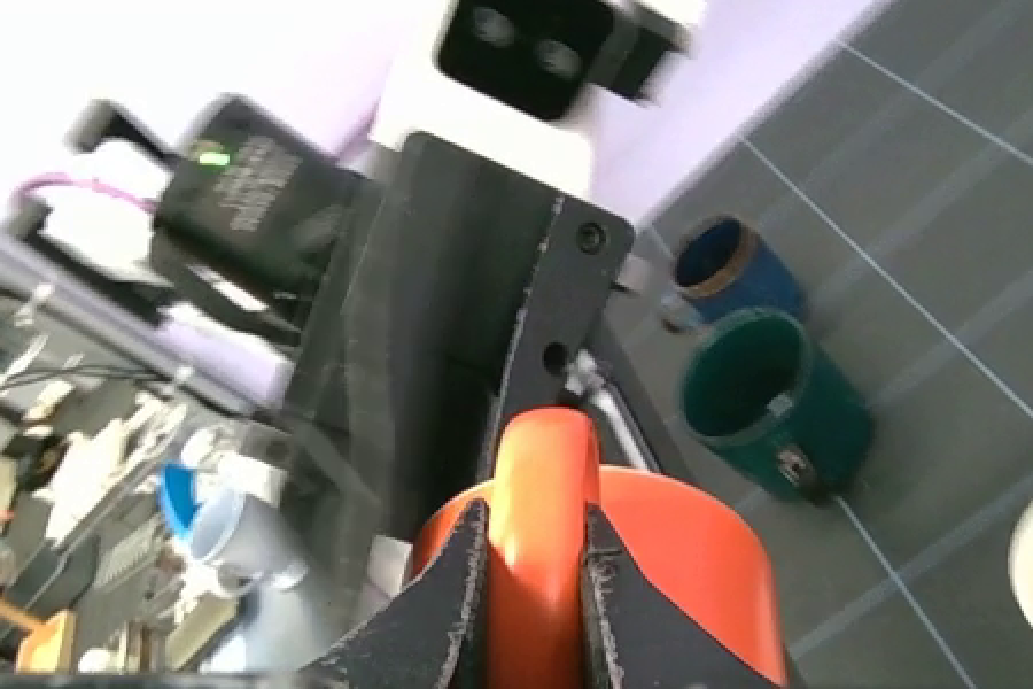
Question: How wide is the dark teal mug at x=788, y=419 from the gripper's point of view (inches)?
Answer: The dark teal mug at x=788, y=419 measures 3.1in across.

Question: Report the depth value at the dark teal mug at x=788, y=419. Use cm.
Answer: The camera is separated from the dark teal mug at x=788, y=419 by 48.2cm.

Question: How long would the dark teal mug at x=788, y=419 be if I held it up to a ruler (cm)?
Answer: Tip to tip, the dark teal mug at x=788, y=419 measures about 12.0cm.

